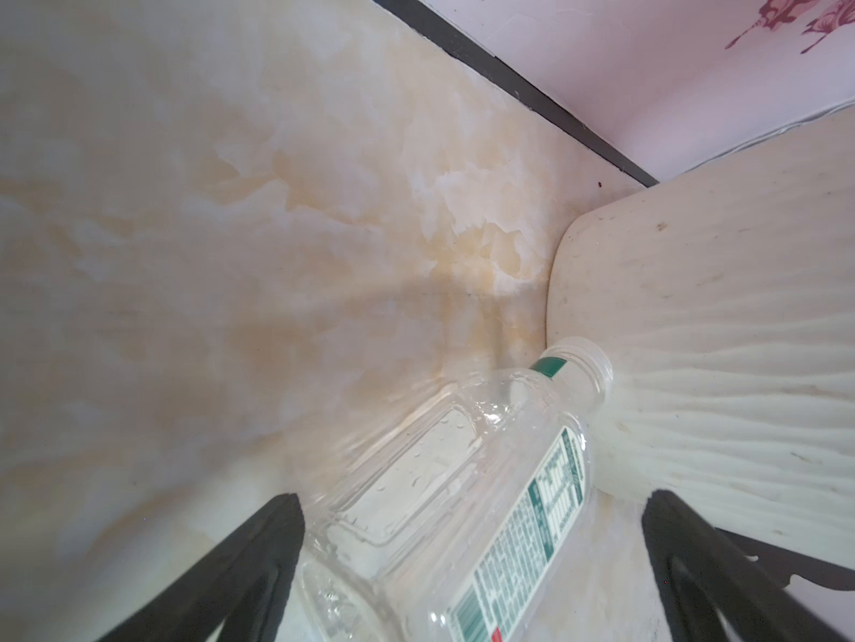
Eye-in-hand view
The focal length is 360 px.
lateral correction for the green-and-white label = Right
